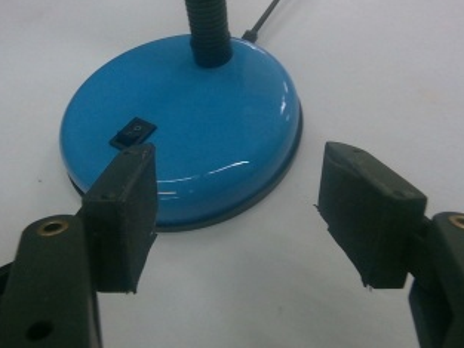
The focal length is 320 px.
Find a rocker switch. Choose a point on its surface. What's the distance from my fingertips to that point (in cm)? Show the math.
Where the fingertips would meet: pixel (241, 188), depth ≈ 11.2 cm
Rocker switch: pixel (132, 131), depth ≈ 16.7 cm
Forward = object depth − fingertip depth = 16.7 − 11.2 = 5.5 cm
Right of the fingertips ≈ -5.2 cm
Down from the fingertips ≈ -2.7 cm
Distance = √(forward² + right² + down²) = √(5.5² + (-5.2)² + (-2.7)²) = 8.0 cm
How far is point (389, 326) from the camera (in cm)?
12.5
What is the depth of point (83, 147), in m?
0.17
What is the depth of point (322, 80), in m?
0.21
